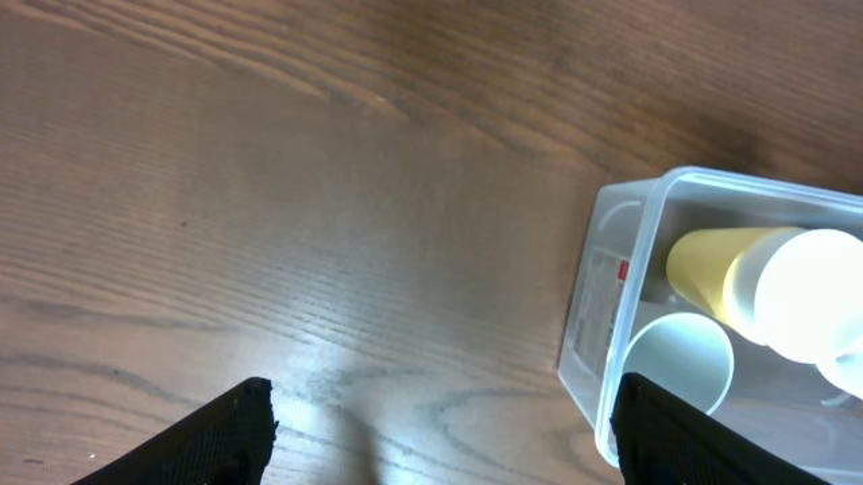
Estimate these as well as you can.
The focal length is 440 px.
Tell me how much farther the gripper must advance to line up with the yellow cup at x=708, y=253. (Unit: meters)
0.191 m forward.

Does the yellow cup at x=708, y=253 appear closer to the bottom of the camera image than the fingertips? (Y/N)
N.

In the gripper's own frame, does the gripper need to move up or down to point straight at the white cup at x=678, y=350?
To aim directly at the white cup at x=678, y=350, the end effector must shift, in its own frame, down.

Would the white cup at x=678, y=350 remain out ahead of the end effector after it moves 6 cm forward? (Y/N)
Y

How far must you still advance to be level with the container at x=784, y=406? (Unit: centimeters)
Approx. 21.2 cm.

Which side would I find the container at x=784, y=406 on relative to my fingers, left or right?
Should be right.

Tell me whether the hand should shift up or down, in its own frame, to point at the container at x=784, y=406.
For pointing at the container at x=784, y=406, the required vertical shift in gripper coordinates is down.

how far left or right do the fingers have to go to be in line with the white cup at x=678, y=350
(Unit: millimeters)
It comes to 159 mm to the right.

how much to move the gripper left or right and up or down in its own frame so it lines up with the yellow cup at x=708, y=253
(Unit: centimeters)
The gripper should go 18.5 cm to the right and 6.4 cm down.

